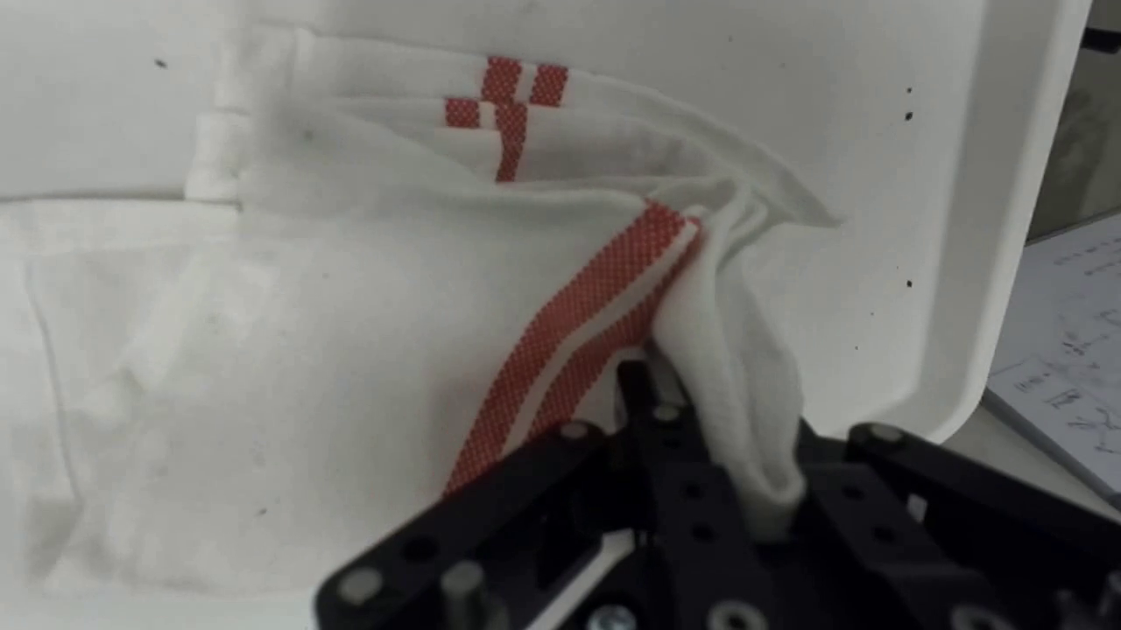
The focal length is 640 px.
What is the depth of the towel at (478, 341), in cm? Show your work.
Real span: about 15.7 cm
Edges: (156, 307), (796, 375)
Apparent span = sqrt((796 - 156)^2 + (375 - 307)^2) = 644 px
Depth = focal length * real span / apparent span = 640 * 15.7 / 644 = 15.6 cm
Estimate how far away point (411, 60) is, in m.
0.164
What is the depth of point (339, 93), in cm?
15.9
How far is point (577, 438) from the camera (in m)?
0.117
